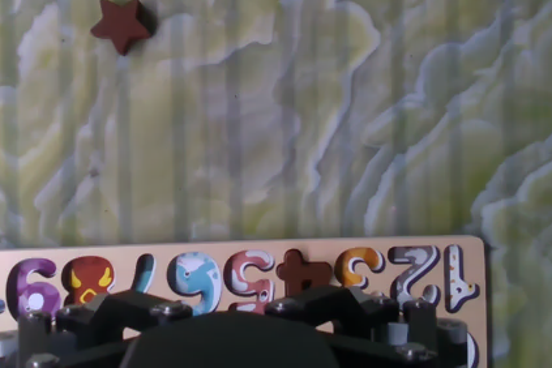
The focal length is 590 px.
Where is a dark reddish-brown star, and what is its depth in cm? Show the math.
Pixel: (120, 25)
Edges: (93, 26), (145, 26)
Size in pixels = 145 − 93 = 52 px
Real size ≈ 3.6 cm
Depth = focal length × real size ÷ size in pixels = 590 × 3.6 ÷ 52 = 40.8 cm
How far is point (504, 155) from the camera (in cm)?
42.7
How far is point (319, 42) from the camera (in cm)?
42.4
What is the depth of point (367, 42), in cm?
42.5
